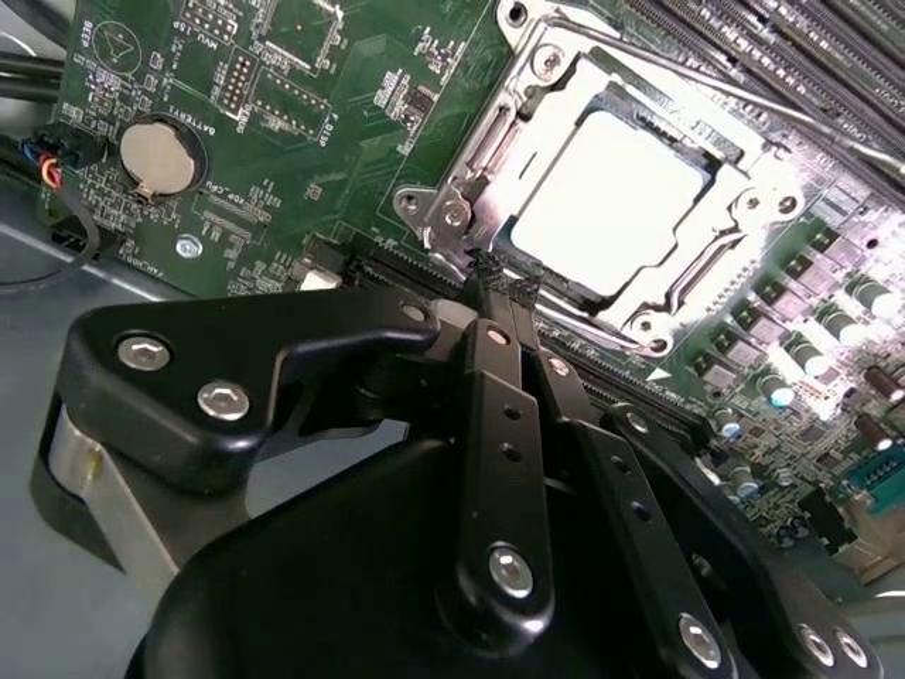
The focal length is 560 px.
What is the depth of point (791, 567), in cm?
9.0
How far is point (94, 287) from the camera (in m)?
0.166
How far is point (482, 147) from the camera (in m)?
0.148
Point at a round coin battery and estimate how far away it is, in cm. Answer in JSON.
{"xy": [154, 157], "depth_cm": 15.2}
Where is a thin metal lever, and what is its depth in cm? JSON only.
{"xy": [750, 101], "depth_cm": 14.6}
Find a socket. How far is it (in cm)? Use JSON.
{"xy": [764, 183], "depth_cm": 15.5}
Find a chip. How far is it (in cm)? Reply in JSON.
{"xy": [603, 197], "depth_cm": 15.3}
